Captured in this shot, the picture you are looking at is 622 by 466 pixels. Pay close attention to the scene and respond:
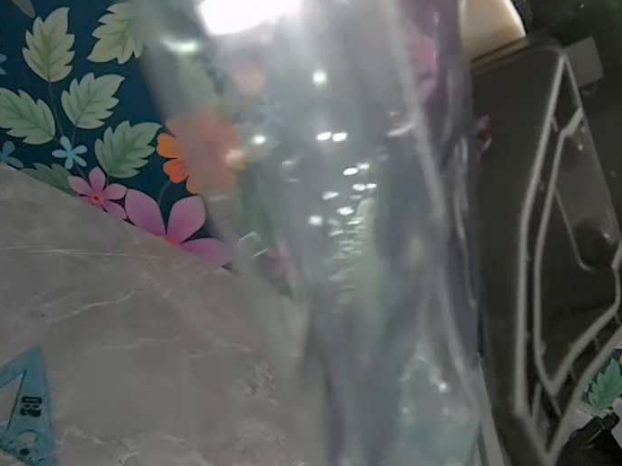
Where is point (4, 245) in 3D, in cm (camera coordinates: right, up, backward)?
(-24.5, -1.2, -56.7)

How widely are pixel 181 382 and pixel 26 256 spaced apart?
0.17m

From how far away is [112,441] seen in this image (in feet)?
1.47

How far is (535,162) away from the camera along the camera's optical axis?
0.379 ft

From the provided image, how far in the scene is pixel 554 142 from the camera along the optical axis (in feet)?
0.40

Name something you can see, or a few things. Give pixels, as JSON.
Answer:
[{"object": "pouch", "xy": [346, 190]}]

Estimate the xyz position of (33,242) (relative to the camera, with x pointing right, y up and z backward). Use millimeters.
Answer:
(-230, -10, -585)

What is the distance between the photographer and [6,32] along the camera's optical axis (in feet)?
2.21

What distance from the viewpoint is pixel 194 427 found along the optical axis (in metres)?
0.48

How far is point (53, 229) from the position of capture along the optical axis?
0.61 m

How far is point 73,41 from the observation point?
66.9cm

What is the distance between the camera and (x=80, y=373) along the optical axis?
19.05 inches
